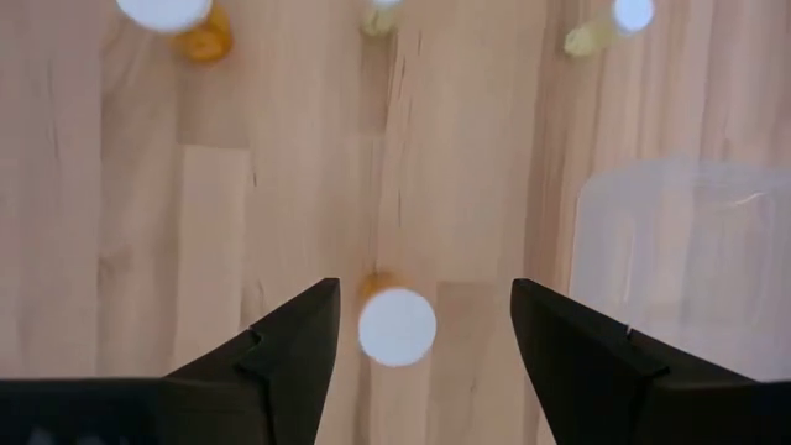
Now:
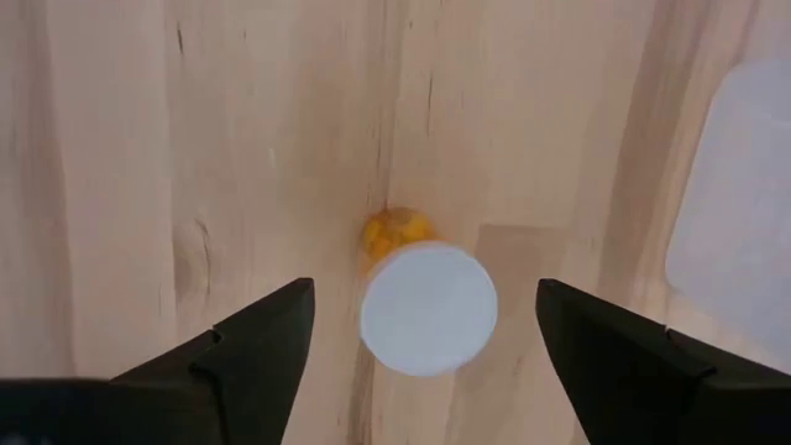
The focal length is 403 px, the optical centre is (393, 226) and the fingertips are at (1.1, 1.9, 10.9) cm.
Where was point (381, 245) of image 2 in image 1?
[372, 291]
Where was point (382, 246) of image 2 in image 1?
[372, 291]
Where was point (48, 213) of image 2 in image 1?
[168, 280]
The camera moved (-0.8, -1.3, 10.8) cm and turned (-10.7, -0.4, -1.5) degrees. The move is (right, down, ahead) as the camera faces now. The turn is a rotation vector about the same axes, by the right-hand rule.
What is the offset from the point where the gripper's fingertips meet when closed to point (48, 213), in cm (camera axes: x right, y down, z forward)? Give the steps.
In image 1: (168, 280)
Lens distortion: small
Without the rotation = (168, 280) rotated by (10.7, 0.4, 1.5) degrees = (173, 199)
Shift in x = 173 - 48 = 125 px
Pixels from centre = 173 - 393 = -220 px
Depth = (focal length × move right - pixels from centre × move ahead) / shift = (403 × (-0.8) - (-220) × 10.8) / 125 = (-322.4 - (-2376)) / 125 = 2053.6 / 125 = 16.4 cm
Right of the camera ≈ -14.2 cm
Down from the camera ≈ -0.6 cm
From the fingertips = (right, down, depth) - fingertips = (-14.2, -0.6, 16.4) - (1.1, 1.9, 10.9) = (-15.3, -2.5, 5.5) cm
Between the fingers? no
